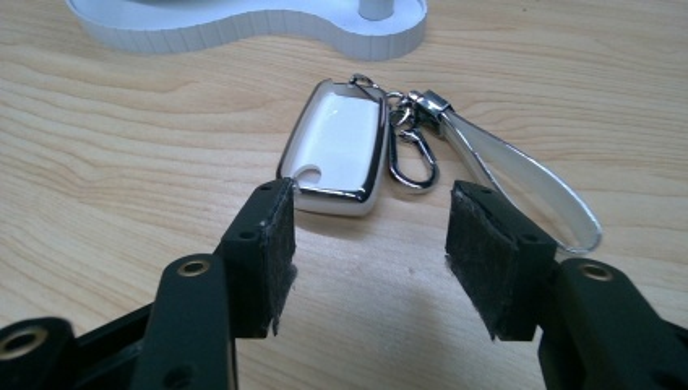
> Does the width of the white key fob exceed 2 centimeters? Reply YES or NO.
YES
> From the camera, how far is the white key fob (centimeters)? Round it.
around 14 centimeters
